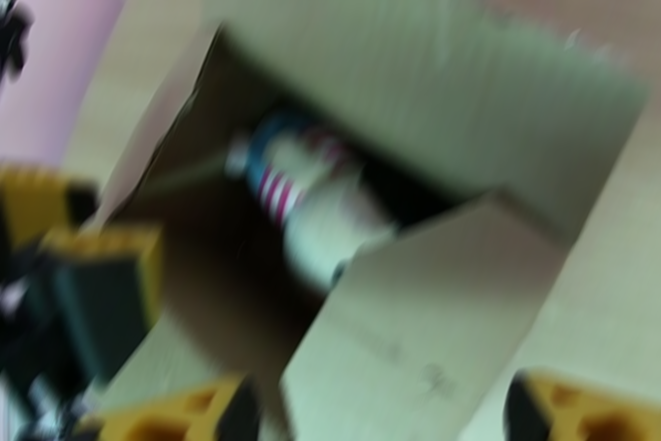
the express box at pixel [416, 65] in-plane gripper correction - 1 cm to the right, 4 cm up
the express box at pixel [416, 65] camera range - 17 cm
